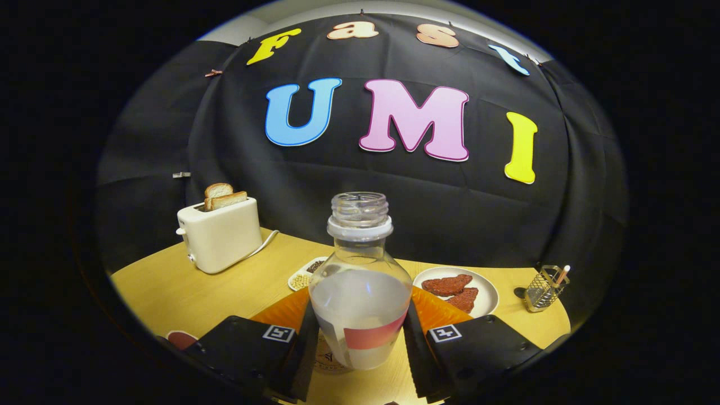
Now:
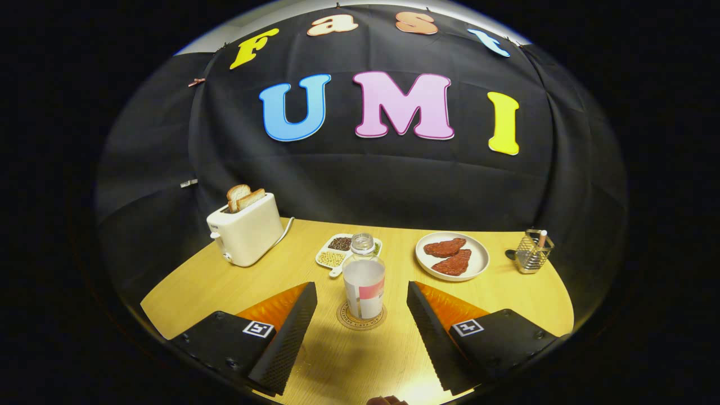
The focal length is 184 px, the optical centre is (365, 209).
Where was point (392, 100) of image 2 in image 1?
[404, 112]
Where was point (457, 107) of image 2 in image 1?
[474, 125]
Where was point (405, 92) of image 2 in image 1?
[419, 104]
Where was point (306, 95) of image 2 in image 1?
[313, 99]
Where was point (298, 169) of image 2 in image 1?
[291, 178]
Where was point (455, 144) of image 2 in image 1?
[468, 167]
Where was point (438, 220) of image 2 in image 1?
[439, 252]
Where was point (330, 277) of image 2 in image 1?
hidden
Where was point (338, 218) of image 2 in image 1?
[326, 239]
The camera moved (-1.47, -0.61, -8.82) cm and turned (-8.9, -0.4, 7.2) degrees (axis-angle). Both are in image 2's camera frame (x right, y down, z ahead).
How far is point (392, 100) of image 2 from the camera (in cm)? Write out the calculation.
Same point in image 1: (404, 112)
Lens distortion: too large to triangulate
Depth ~ 52.1 cm
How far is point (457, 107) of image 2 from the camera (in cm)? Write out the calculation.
Same point in image 1: (474, 125)
Lens distortion: too large to triangulate
Depth ~ 49.2 cm
